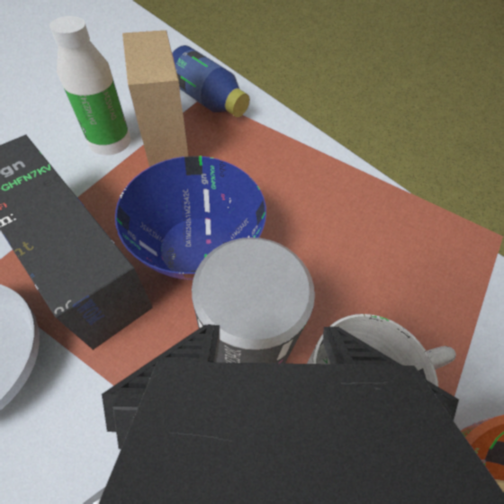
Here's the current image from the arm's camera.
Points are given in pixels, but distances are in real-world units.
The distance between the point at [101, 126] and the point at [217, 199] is 15.6 cm.
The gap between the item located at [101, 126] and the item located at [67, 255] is 6.4 cm.
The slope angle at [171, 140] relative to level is 90 deg.
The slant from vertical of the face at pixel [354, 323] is 2 deg.
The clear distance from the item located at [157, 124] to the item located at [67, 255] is 8.8 cm.
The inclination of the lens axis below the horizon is 58 deg.
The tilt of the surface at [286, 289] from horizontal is 0 deg.
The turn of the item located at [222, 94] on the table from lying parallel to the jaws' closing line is 43 deg.
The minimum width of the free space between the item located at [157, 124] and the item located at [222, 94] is 3.0 cm.
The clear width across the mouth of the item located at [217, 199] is 12.2 cm.
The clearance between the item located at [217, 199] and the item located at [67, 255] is 0.6 cm.
